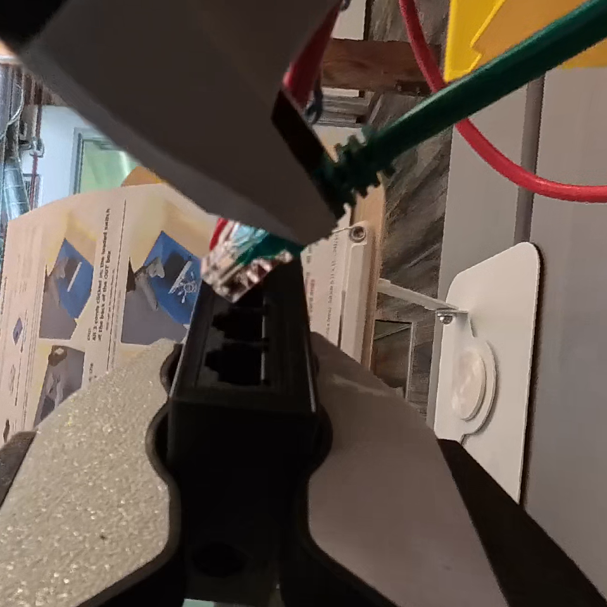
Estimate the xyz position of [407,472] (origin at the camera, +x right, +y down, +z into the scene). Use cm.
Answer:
(1.7, 2.9, 8.6)

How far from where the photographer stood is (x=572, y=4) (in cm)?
29.8

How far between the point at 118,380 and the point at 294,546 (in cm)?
5.3

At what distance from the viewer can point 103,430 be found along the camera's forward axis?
0.087 meters

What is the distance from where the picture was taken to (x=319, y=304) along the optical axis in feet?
1.271

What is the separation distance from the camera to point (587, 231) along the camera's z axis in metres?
0.366

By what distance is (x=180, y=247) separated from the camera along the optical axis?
42.9 centimetres

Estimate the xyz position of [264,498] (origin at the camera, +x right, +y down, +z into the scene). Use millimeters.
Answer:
(-7, 34, 84)

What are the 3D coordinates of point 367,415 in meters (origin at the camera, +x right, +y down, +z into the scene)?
(0.012, 0.023, 0.099)

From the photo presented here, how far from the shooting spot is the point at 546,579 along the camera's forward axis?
69mm

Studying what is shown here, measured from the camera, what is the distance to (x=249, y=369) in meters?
0.092

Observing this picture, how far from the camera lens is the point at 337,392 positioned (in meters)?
0.106

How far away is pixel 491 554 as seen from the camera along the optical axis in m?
0.072
